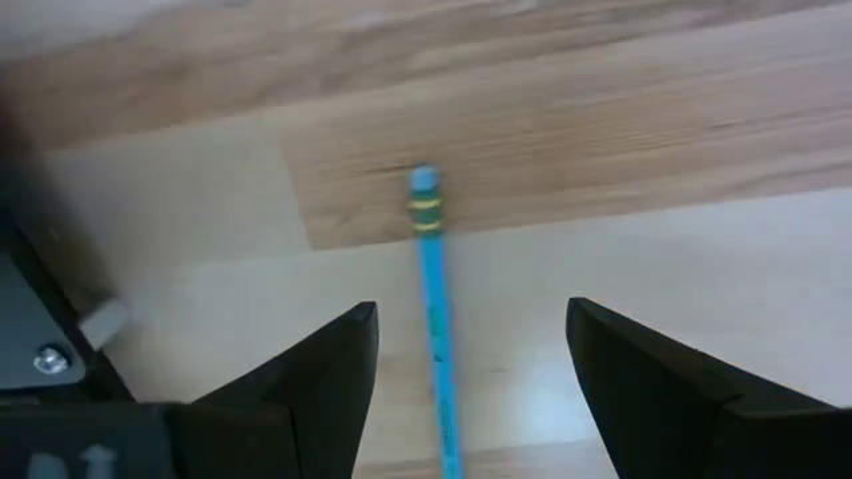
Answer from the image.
Straight-line range from the fingertips to the blue eraser near (424, 178): 40 mm.
